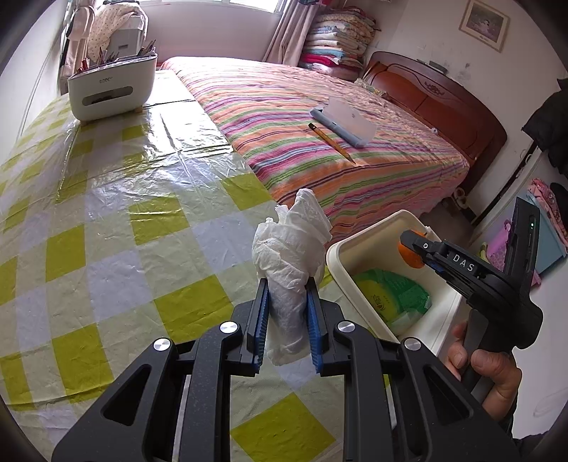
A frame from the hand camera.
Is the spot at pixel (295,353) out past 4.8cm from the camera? Yes.
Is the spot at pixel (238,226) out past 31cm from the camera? No.
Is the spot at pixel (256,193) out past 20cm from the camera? Yes.
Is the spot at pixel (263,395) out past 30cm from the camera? No.
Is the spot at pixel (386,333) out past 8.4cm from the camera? Yes.
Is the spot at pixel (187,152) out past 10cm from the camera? Yes.
